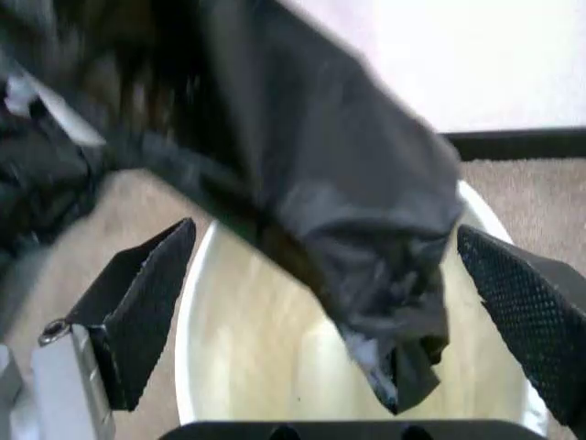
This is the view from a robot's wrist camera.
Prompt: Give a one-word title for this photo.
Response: Disposal

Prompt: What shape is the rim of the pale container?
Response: The rim is rounded.

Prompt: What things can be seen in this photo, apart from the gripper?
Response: Black plastic, a pale bin, carpet, a wall

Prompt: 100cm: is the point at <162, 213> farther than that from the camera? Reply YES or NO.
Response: NO

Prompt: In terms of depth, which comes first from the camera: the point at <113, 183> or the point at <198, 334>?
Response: point at <198, 334>

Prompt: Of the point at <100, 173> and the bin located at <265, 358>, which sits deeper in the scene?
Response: point at <100, 173>

